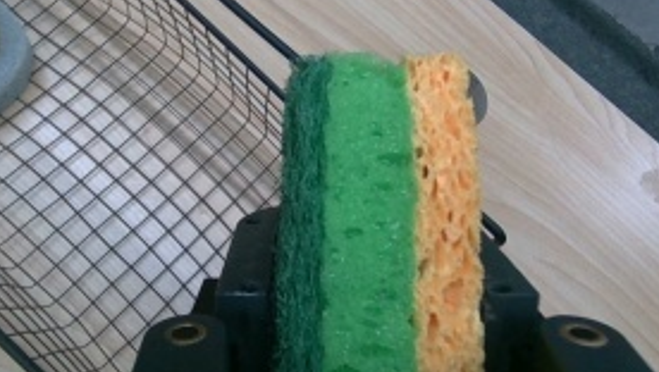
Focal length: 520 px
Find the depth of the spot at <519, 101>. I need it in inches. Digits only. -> 14.0
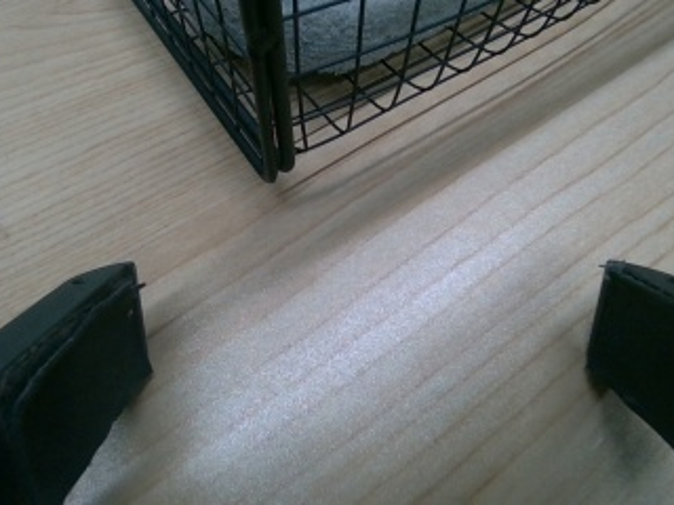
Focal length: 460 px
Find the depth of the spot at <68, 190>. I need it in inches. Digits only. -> 4.5
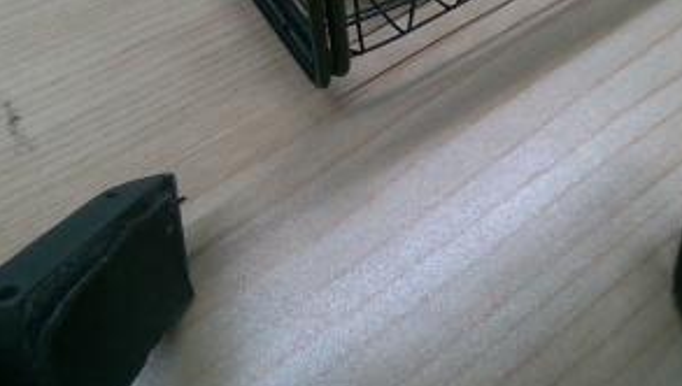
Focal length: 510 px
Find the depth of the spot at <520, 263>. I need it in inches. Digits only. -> 3.8
